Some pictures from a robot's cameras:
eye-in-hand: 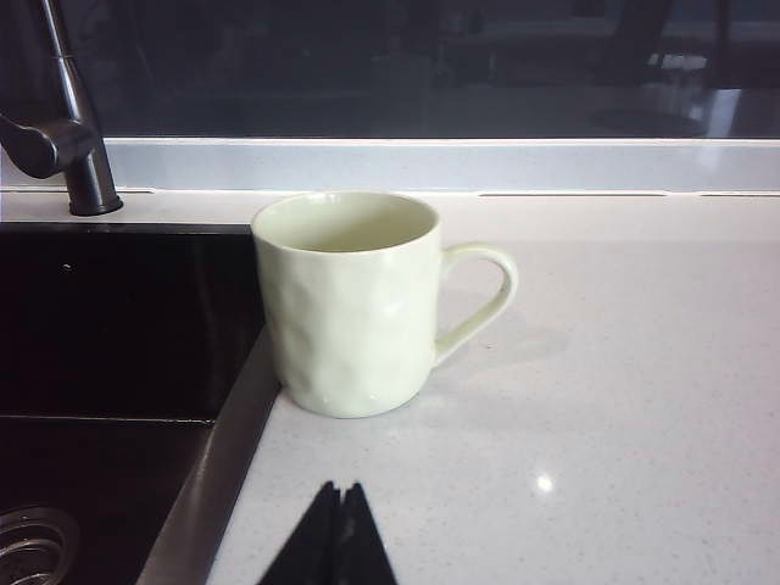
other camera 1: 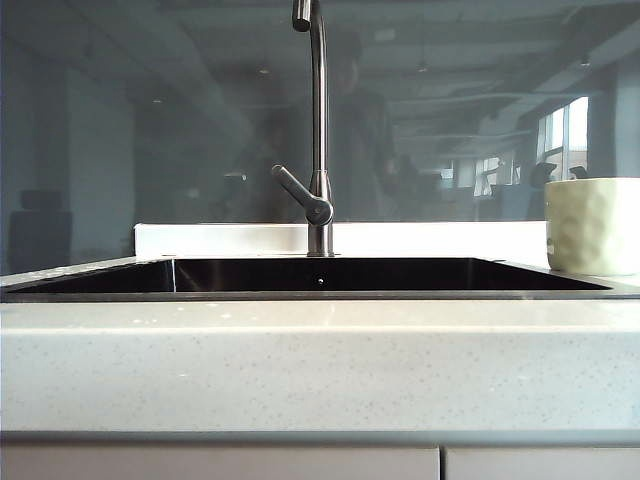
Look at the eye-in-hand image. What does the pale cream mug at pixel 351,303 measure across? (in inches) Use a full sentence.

Side to side, the width of the pale cream mug at pixel 351,303 is about 4.9 inches.

